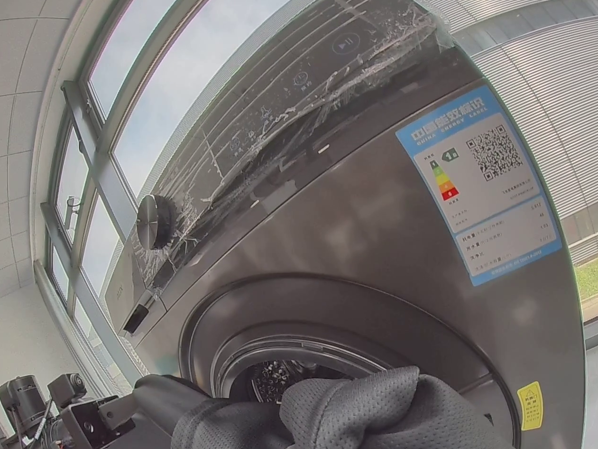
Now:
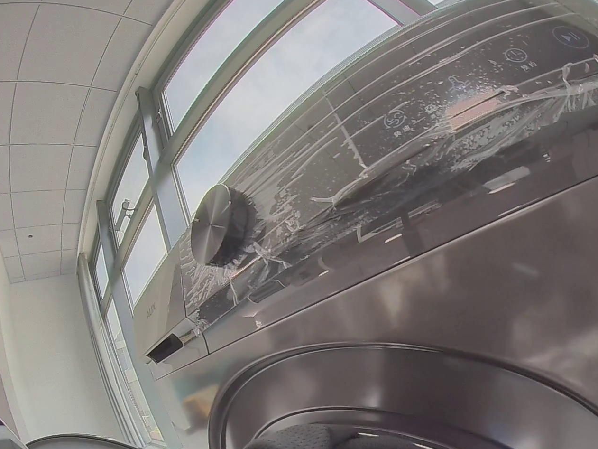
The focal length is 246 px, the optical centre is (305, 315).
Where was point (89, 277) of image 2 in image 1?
[49, 282]
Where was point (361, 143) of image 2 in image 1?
[220, 162]
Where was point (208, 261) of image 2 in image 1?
[152, 247]
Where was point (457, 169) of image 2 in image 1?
[267, 170]
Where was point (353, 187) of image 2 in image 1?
[218, 190]
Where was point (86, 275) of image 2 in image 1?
[45, 280]
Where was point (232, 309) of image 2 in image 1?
[174, 274]
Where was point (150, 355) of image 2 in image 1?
[126, 328]
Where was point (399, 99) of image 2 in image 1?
[236, 128]
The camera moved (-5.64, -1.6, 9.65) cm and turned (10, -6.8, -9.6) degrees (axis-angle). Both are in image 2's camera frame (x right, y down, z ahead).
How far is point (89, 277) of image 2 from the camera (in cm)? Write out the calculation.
Match in image 1: (49, 282)
Lens distortion: too large to triangulate
Estimated depth ≈ 278.2 cm
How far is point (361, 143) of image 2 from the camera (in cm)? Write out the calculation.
Match in image 1: (220, 162)
Lens distortion: too large to triangulate
Estimated depth ≈ 10.6 cm
